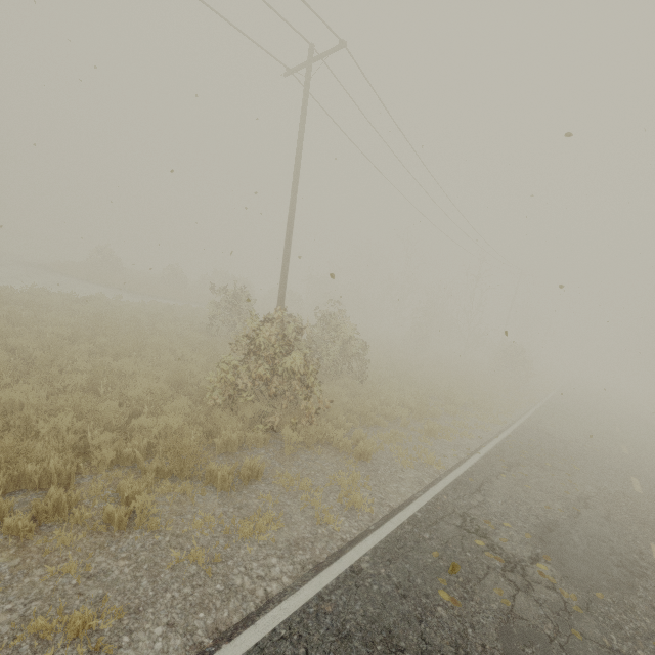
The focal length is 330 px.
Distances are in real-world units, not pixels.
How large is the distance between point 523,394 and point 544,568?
20.2 metres

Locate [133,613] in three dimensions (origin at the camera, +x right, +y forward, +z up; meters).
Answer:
(-1.97, 3.33, -2.91)

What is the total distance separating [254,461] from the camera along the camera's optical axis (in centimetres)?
594

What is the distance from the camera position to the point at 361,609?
12.4ft

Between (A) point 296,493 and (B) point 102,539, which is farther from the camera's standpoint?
(A) point 296,493

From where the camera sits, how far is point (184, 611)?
3447mm

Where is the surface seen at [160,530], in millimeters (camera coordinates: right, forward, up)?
(-2237, 4379, -2716)

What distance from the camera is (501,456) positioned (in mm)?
9641

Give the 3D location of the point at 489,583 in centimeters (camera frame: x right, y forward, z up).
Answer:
(228, 459, -360)

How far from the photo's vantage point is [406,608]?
12.8ft

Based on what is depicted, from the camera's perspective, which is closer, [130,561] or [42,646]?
[42,646]

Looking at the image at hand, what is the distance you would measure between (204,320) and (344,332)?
8627 mm

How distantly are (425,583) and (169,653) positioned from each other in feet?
10.1

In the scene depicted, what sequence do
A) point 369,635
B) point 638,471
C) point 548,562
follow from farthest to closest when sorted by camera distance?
point 638,471 > point 548,562 > point 369,635

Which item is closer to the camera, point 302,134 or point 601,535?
point 601,535

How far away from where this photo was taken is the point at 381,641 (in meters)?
3.46

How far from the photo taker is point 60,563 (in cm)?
363

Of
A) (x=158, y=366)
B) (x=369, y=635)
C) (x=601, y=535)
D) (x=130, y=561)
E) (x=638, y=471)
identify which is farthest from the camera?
(x=638, y=471)

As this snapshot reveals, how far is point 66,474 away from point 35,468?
0.40 meters

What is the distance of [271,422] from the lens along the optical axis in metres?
8.64

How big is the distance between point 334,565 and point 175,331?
42.7ft

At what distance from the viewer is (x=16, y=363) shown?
26.0 ft
